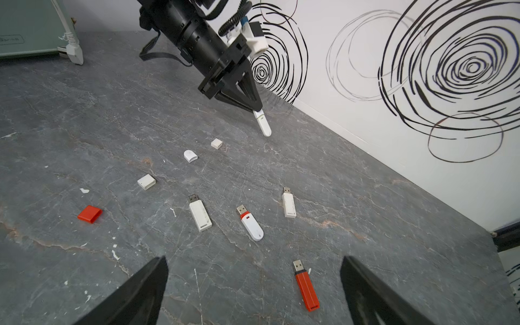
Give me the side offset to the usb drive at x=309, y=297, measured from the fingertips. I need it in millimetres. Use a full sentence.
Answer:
The left/right displacement of the usb drive at x=309, y=297 relative to the tool tip is 67 millimetres right.
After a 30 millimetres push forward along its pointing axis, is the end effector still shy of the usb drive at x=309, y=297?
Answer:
yes
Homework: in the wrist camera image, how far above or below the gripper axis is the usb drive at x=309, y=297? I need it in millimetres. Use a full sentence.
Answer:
In the wrist view, the vertical jog that puts the tool tip in line with the usb drive at x=309, y=297 is 154 millimetres down.
